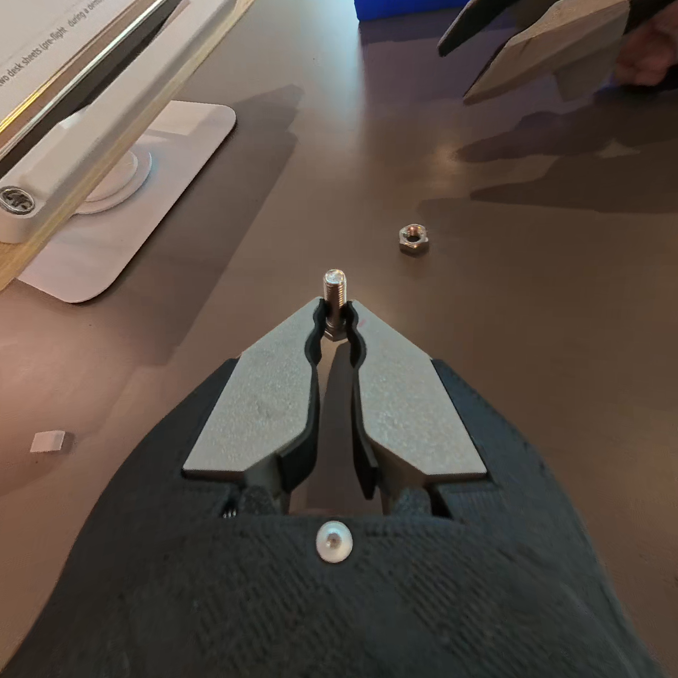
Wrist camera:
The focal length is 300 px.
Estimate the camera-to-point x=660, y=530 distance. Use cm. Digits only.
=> 12.0
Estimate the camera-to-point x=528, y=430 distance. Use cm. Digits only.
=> 14.2
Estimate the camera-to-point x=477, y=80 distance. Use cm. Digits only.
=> 15.5
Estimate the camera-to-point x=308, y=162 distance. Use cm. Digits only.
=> 23.9
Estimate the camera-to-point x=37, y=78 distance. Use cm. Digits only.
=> 13.9
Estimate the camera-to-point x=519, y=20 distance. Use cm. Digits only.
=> 16.8
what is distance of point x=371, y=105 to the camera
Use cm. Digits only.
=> 25.1
